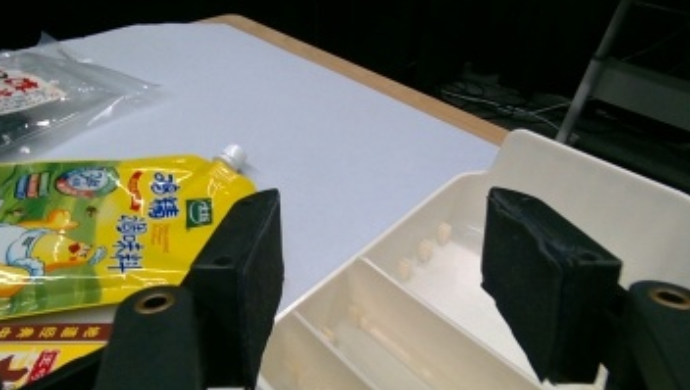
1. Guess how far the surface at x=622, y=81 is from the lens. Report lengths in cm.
around 147 centimeters
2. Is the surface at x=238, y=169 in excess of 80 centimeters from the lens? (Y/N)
N
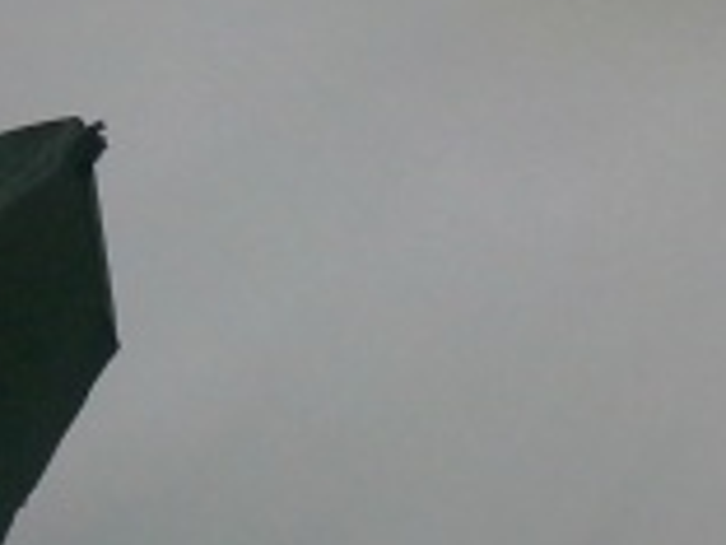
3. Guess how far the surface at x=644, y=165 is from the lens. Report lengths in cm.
around 29 centimeters
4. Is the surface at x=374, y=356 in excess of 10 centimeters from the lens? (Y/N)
Y
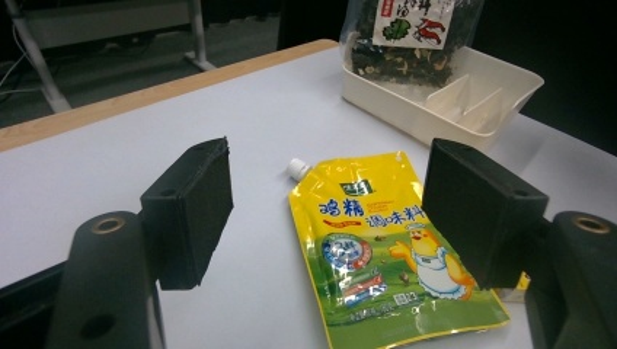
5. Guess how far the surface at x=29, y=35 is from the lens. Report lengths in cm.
around 126 centimeters
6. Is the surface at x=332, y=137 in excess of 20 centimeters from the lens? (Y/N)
Y
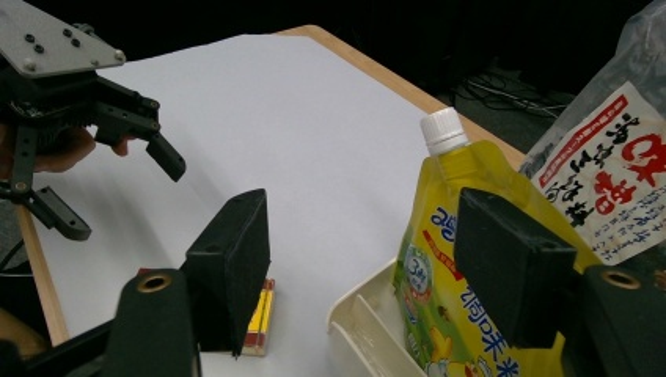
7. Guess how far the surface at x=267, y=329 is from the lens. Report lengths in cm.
around 28 centimeters
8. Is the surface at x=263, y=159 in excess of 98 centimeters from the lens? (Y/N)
N
